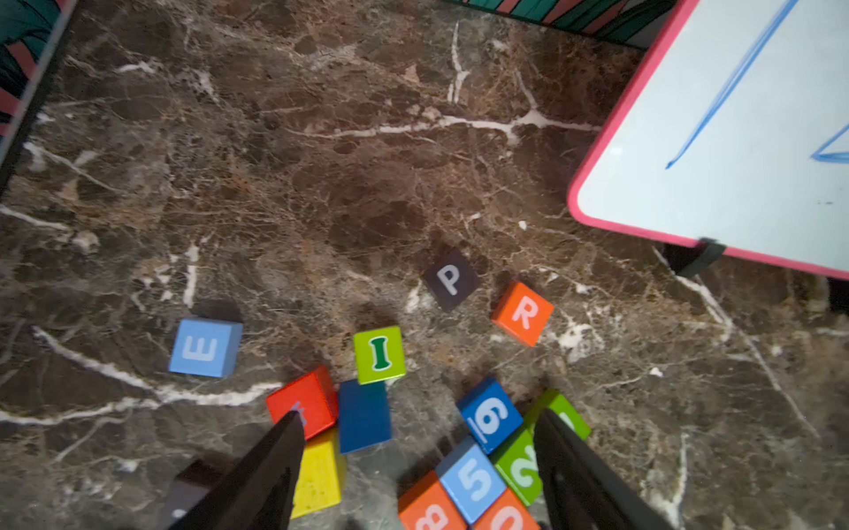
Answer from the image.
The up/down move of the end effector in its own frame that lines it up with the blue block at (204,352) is 39 millimetres down.
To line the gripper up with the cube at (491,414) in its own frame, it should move 46 millimetres to the right and 77 millimetres down.
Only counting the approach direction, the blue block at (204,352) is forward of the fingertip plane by 72 millimetres.
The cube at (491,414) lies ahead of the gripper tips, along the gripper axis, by 61 millimetres.
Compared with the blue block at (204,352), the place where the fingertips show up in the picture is lower.
